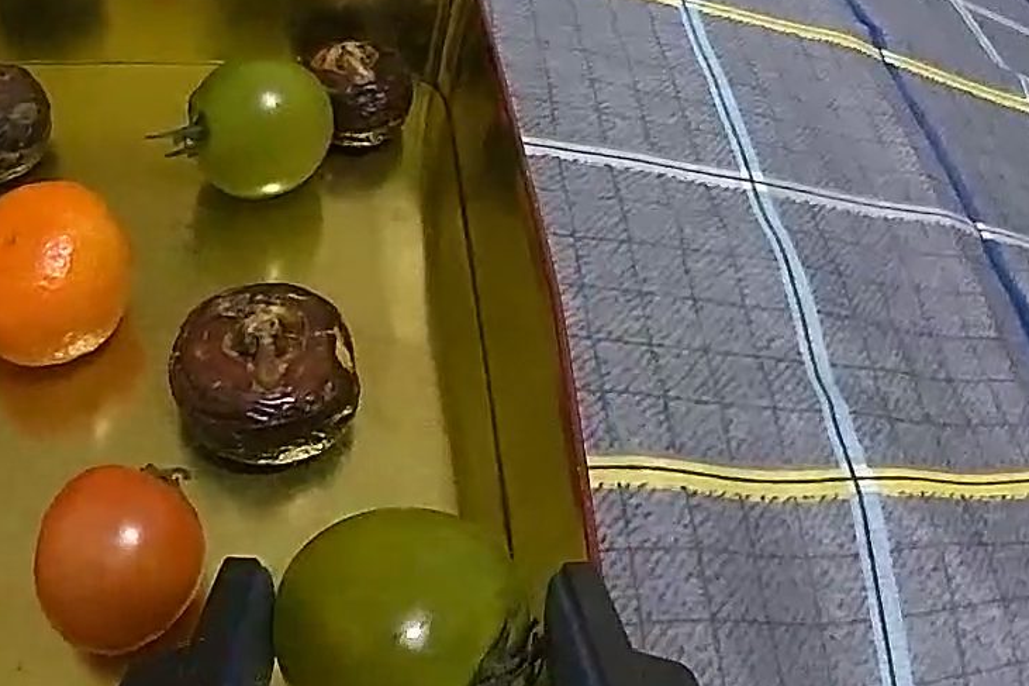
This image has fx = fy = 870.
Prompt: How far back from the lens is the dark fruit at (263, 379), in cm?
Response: Somewhere near 16.3 centimeters.

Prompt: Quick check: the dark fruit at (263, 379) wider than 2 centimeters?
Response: Yes

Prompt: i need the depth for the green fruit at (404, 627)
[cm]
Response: About 11.0 centimeters.

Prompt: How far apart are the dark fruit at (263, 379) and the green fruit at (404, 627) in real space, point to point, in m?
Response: Straight line: 0.067 meters.

